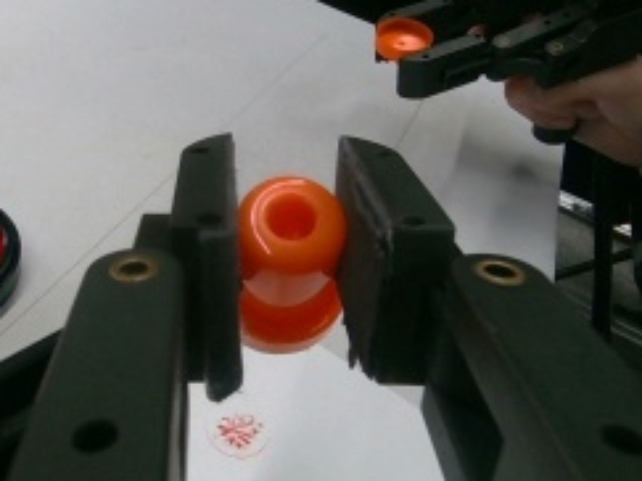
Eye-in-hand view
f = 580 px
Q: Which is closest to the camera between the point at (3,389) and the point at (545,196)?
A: The point at (3,389).
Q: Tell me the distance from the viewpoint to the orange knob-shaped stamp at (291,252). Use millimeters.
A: About 94 mm.
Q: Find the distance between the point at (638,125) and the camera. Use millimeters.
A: About 318 mm.
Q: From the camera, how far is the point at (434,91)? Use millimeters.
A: About 279 mm.
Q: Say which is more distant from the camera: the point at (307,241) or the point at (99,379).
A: The point at (307,241).
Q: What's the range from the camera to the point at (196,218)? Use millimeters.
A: About 76 mm.
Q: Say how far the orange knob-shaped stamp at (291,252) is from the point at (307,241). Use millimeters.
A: About 3 mm.
